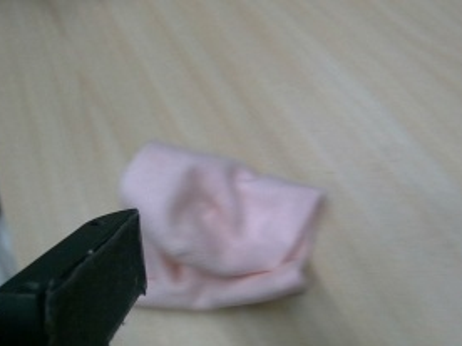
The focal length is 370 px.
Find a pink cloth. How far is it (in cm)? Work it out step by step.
Pixel: (228, 219)
Opposite edges: (199, 309), (226, 159)
Size in the image = √((226 - 199)² + (309 - 159)²) = 152 px
True size ≈ 6.7 cm
Depth = focal length · true size / size in the image = 370 · 6.7 / 152 = 16.3 cm
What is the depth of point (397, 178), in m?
0.185
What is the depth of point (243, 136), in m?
0.204
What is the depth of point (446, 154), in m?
0.187
